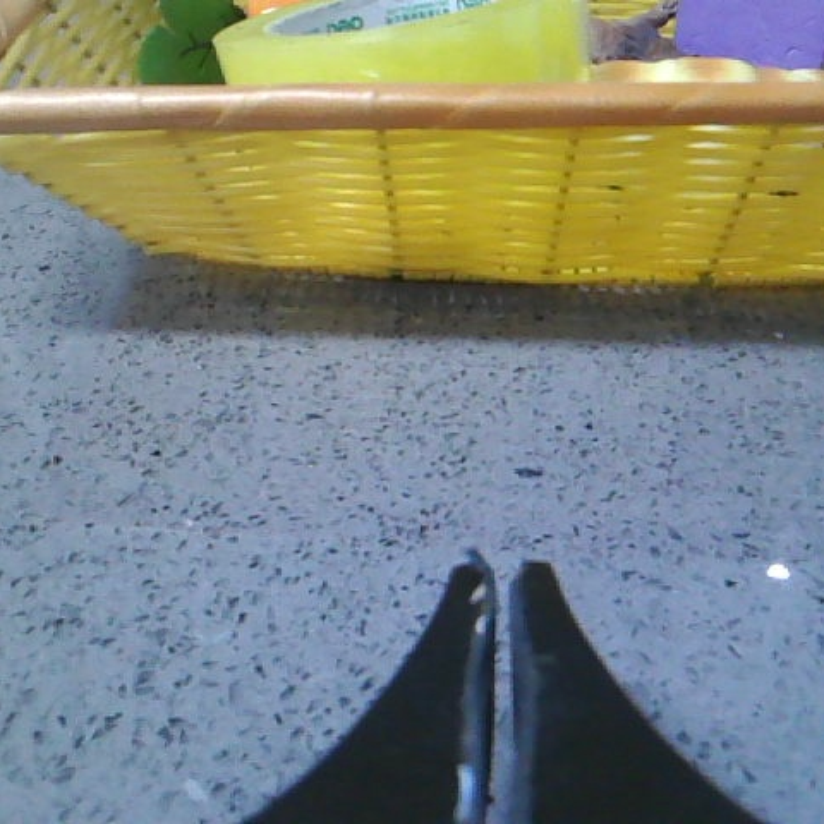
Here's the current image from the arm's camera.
1. the purple block at (763, 33) relative to the jaws, all three axes please
Use centimeters. Return JSON. Count right and up and forward as positive.
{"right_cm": 10.7, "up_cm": 8.7, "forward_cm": 25.9}
2. What's the approach distance from the fingertips to the yellow basket at (572, 181) in centimeters? Return JSON.
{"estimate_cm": 11.3}
3. Exercise: find the lateral displacement from the fingertips to the tape at (347, 42). Use centimeters. Return JSON. Use signs: + is right.
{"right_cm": -3.8}
4. Follow the gripper's pointing line: does it get within 2.9 cm of the yellow basket at (572, 181)? Return JSON.
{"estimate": false}
5. As viewed from the wrist camera, by how much is the tape at (347, 42) above or below the gripper's line in centimeters? Return JSON. Positive means up.
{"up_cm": 7.9}
